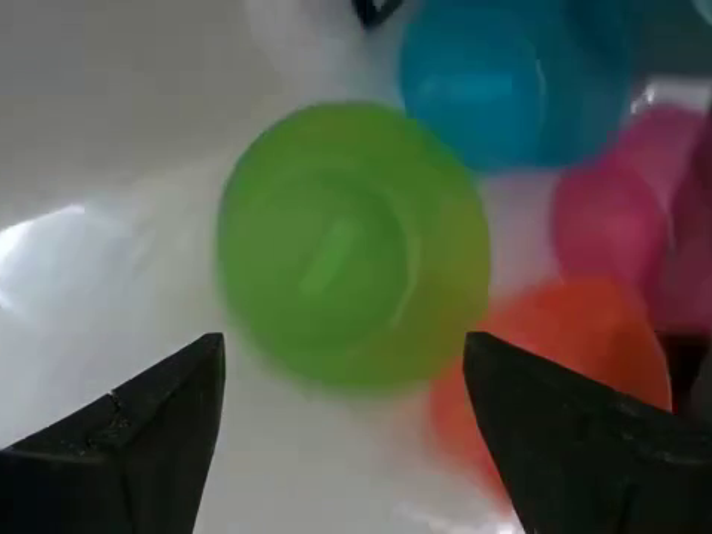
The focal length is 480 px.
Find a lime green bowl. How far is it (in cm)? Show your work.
Pixel: (353, 244)
Edges: (353, 103), (353, 390)
Apparent size = 390 - 103 = 287 px
True size ≈ 14.5 cm
Depth = focal length * true size / apparent size = 480 * 14.5 / 287 = 24.3 cm
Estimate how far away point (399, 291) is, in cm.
24.9
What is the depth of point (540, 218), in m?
0.286
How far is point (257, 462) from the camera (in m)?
0.222
